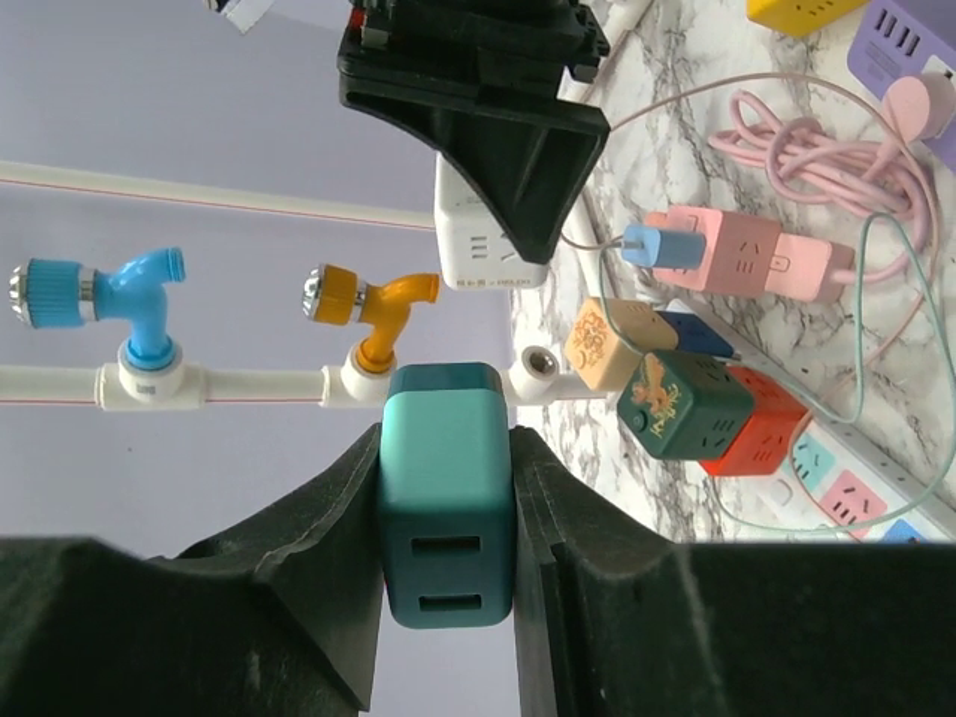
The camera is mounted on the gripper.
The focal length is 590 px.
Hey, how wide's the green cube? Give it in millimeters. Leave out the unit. 76
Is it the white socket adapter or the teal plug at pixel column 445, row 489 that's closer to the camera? teal plug
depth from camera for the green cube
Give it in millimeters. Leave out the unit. 354
